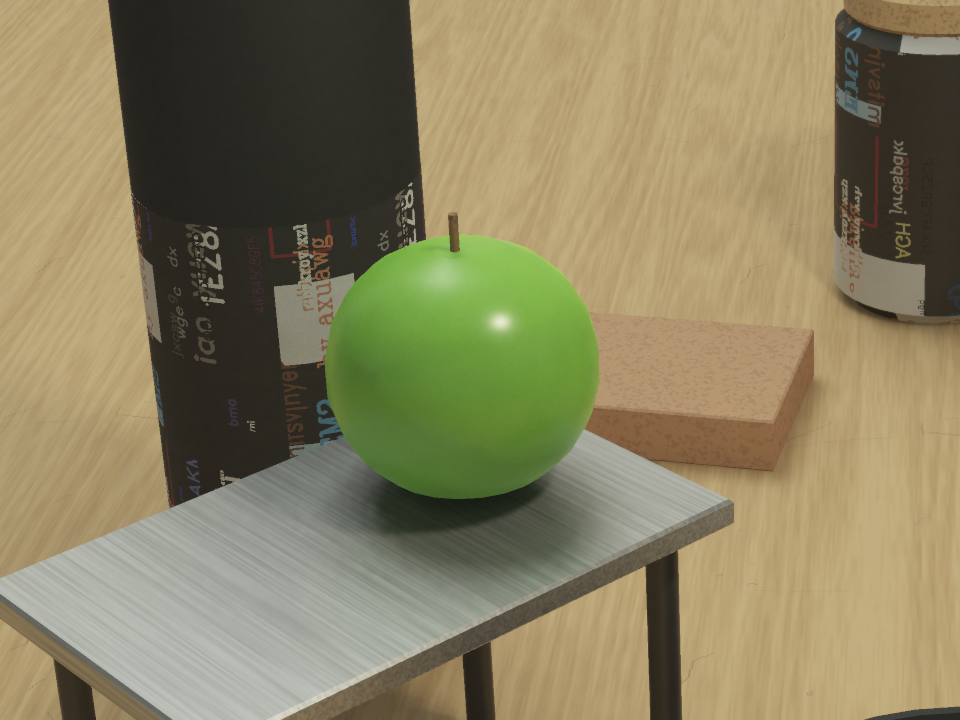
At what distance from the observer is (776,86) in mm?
1282

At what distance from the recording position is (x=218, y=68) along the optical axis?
2.387 ft

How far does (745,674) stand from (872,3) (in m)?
0.299

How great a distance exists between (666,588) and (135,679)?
0.148m

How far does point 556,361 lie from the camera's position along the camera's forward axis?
0.655 metres

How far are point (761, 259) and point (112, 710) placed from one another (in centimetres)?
39.8

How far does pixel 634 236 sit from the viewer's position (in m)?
1.122

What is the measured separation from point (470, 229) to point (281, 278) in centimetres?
39.0

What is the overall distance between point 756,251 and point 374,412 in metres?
0.471

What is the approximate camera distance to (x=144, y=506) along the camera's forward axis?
3.036ft

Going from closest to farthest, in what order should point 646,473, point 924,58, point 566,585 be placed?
point 566,585
point 646,473
point 924,58

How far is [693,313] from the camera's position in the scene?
1047 mm

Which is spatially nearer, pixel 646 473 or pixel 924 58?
pixel 646 473

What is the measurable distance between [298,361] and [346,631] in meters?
0.154

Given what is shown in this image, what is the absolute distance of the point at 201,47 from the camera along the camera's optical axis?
726 millimetres

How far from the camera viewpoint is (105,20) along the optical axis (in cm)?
143.7

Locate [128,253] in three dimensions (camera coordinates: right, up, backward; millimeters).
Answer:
(-154, 47, -1135)

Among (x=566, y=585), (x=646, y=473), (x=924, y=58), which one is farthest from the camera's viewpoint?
(x=924, y=58)

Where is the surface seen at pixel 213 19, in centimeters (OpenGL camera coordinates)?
(-7.4, 9.5, -72.1)

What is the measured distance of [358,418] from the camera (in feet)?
2.170

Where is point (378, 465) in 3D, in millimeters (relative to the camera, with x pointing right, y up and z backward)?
(-26, -27, -669)

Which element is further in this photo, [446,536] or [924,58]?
[924,58]

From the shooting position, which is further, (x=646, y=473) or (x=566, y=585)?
(x=646, y=473)
